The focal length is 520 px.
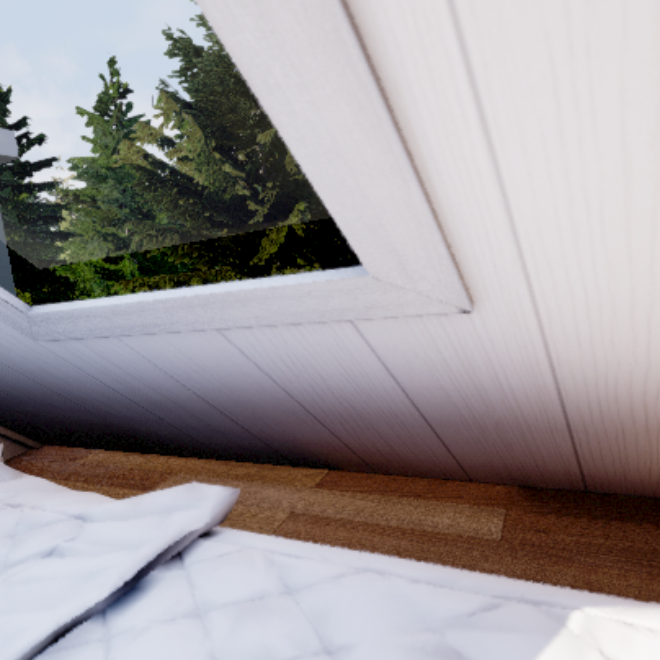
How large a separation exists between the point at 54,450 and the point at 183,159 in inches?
252

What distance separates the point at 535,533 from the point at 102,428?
1199 mm

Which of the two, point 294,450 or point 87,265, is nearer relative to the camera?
point 294,450

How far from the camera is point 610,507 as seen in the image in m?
1.15

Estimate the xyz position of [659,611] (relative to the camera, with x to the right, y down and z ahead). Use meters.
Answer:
(0.30, 0.26, 0.55)

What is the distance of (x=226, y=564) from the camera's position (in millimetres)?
674

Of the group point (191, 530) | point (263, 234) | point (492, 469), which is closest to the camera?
point (191, 530)

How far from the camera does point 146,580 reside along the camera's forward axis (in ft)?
2.18

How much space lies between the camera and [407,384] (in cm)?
89

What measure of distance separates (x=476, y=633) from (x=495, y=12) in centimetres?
52

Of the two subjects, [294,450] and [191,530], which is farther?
[294,450]

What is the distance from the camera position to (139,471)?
1.64 metres

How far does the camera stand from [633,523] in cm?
109

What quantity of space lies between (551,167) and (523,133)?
5 cm

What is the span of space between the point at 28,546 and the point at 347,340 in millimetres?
530

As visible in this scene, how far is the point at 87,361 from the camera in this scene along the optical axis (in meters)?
1.09

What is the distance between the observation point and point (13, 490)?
37.6 inches

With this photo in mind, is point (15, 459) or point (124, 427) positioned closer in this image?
point (124, 427)

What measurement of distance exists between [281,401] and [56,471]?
109 cm

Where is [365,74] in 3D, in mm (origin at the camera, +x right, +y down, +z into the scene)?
(26, -193, 375)

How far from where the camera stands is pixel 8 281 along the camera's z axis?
1903 mm

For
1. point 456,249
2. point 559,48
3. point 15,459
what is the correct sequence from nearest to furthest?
point 559,48
point 456,249
point 15,459

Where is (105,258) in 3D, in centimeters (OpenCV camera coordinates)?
(-1416, -453, 3156)
